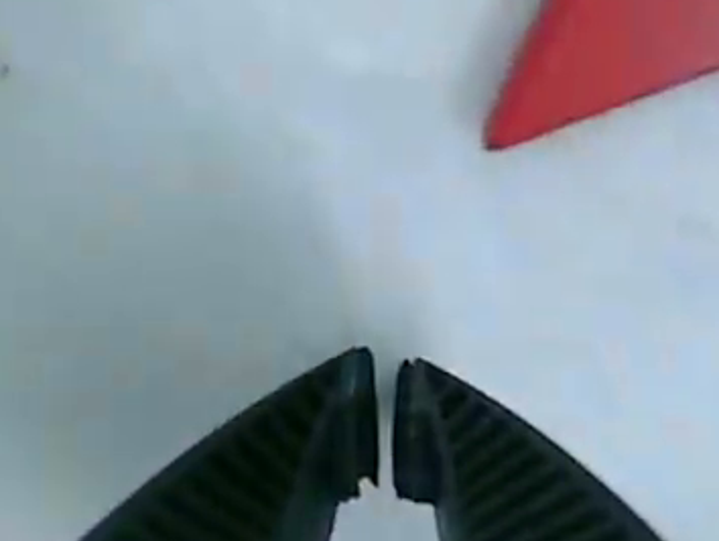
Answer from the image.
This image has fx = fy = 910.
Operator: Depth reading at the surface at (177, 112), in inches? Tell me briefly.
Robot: 4.5 inches, roughly.
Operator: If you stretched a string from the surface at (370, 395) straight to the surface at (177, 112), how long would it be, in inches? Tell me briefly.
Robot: roughly 1.7 inches
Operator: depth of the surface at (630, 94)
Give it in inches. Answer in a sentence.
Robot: I'd estimate 4.0 inches.
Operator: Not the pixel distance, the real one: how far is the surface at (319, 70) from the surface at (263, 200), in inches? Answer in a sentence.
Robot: It's about 0.7 inches.
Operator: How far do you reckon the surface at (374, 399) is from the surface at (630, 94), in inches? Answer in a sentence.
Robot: I'd say 2.0 inches.
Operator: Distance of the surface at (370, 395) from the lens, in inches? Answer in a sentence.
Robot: It's roughly 4.7 inches from the lens.
